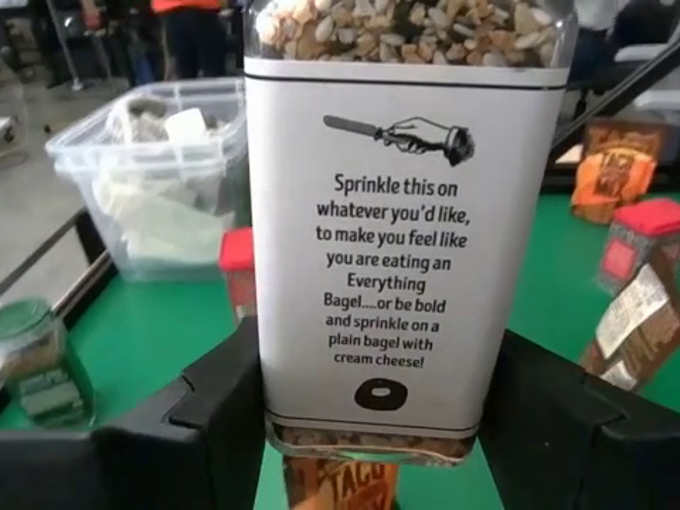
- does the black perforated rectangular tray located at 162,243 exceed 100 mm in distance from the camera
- No black perforated rectangular tray in view.
